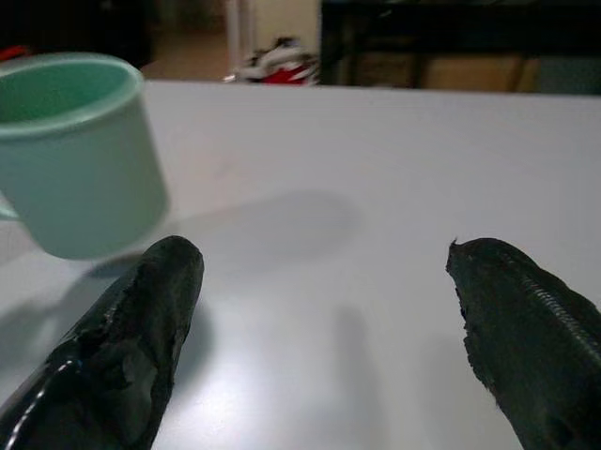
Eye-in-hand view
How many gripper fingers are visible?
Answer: Two gripper fingers are visible.
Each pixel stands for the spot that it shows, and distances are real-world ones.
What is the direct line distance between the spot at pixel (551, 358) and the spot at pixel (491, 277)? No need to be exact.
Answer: 2cm.
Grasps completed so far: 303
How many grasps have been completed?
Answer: 303 grasps have been completed.
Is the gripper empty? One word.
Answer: Yes
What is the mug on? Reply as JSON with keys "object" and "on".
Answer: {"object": "mug", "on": "white table"}
